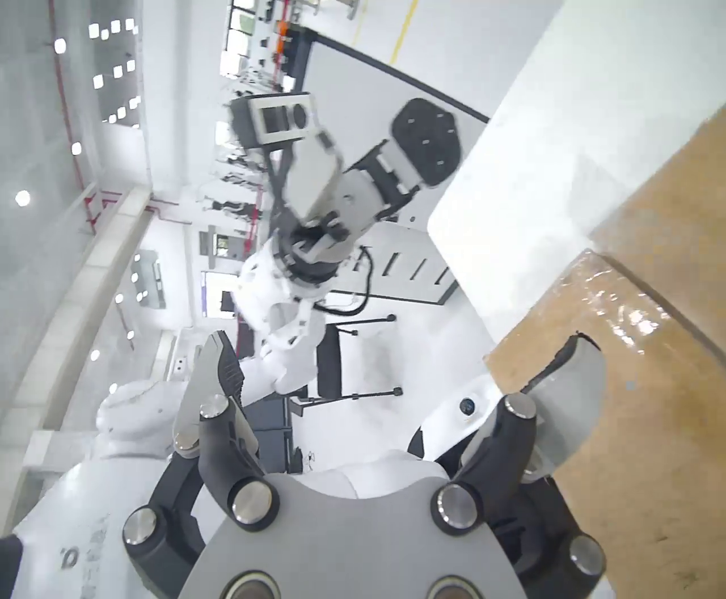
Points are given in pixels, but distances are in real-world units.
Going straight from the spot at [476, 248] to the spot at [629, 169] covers 228 millimeters.
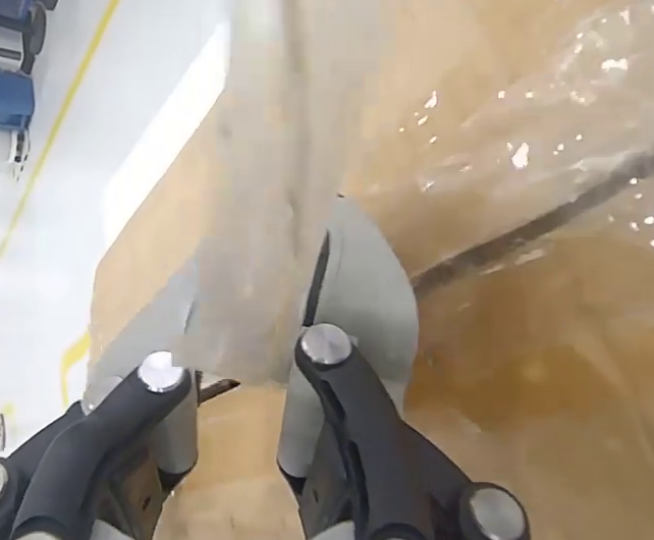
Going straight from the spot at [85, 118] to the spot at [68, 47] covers 568 millimeters.
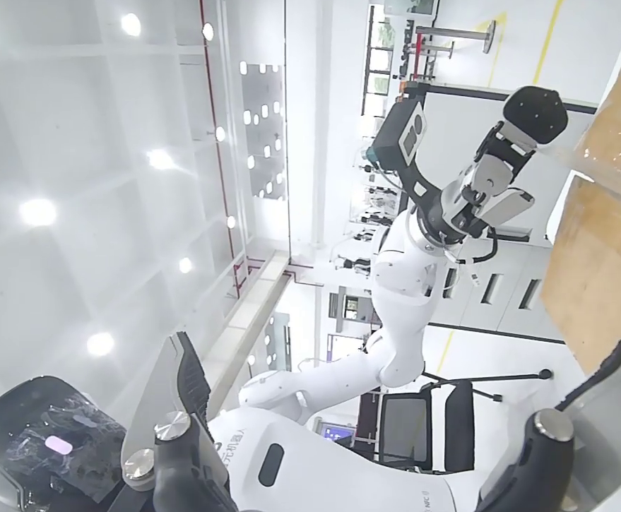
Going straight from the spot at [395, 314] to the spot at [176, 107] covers 4669 millimeters.
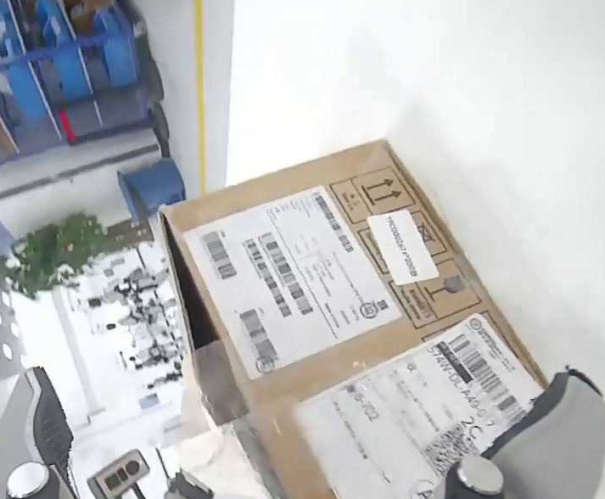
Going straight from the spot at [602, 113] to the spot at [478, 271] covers 108 millimeters.
